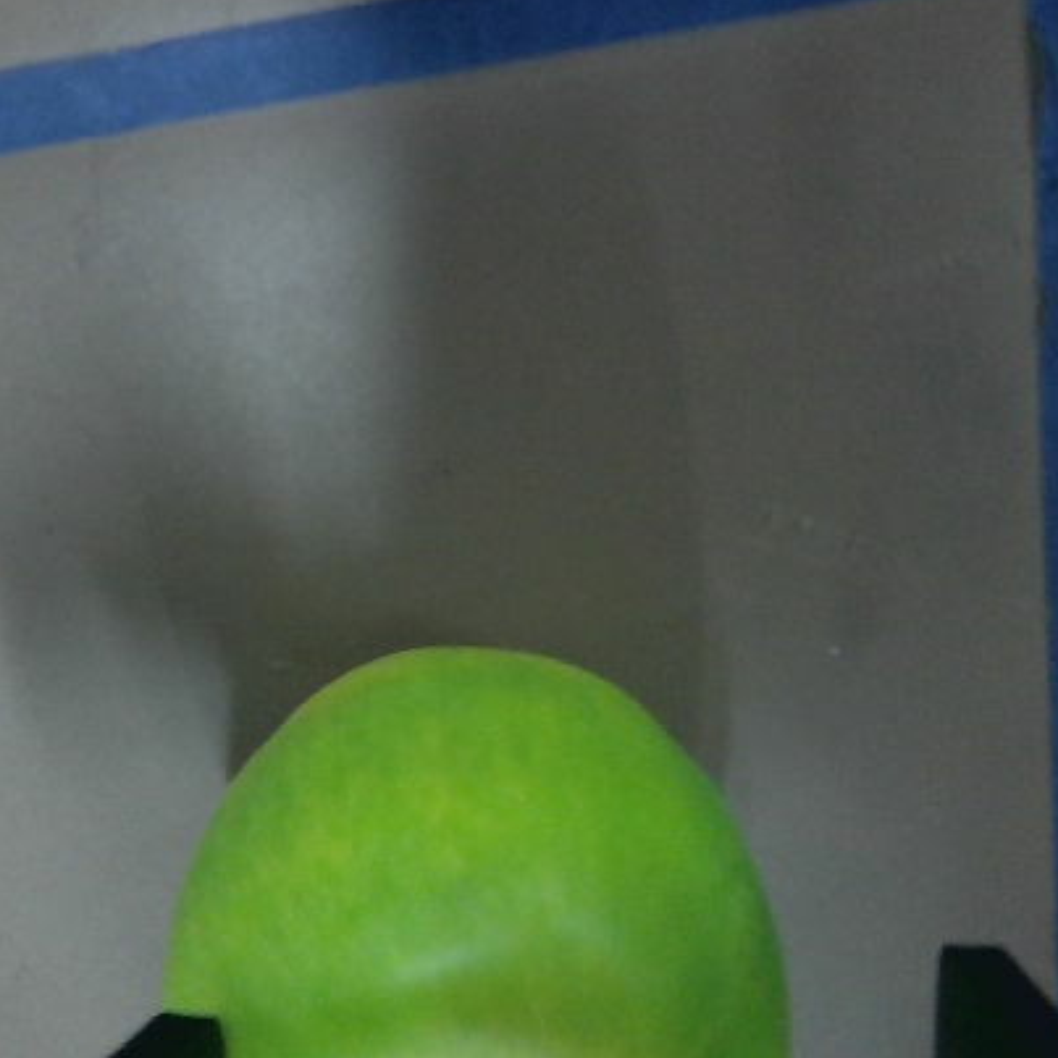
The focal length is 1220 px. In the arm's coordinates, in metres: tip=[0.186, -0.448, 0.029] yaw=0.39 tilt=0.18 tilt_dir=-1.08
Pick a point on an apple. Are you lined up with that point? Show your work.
Apple: at (471, 935)
Spot straight below the gripper: (538, 838)
Offset right in the picture ~ -0.012 m
Offset up in the picture ~ 0.026 m, ignoring height (the point only appears below the landing spot because of the viewpoint)
Picture right, in the arm's axes = (cos(yaw), sin(yaw)) = (cos(0.39), sin(0.39)) = (0.925, 0.380)
Picture up, in the arm's axes = (-sin(yaw), cos(yaw)) = (-0.380, 0.925)
Move = offset right * picture right + offset up * picture up = -0.012 * (0.925, 0.380) + 0.026 * (-0.380, 0.925) = (-0.021, 0.019) m
Goal = tip + move = (0.186, -0.448) + (-0.021, 0.019) = (0.165, -0.429) m
Length of the move = sqrt((-0.021)**2 + 0.019**2) = 0.028 m
Lined up (within 0.02 m)? 0.028 >= 0.02, so no
